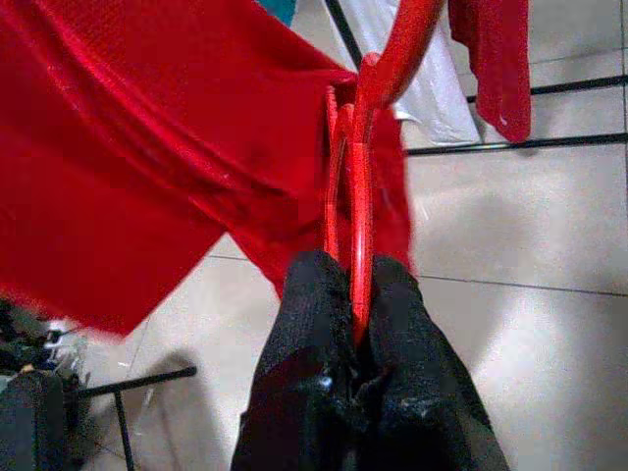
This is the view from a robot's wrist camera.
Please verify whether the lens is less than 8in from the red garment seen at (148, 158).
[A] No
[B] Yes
[B] Yes
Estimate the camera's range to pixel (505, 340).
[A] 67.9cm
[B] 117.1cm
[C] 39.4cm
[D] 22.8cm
[A] 67.9cm
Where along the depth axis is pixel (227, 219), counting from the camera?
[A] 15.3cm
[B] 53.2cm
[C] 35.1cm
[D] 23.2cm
[A] 15.3cm
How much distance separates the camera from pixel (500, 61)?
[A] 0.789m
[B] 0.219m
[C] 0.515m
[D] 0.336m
[C] 0.515m
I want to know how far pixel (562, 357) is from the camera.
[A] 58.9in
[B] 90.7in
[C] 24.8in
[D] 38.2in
[C] 24.8in
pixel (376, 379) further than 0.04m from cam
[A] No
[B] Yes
[B] Yes
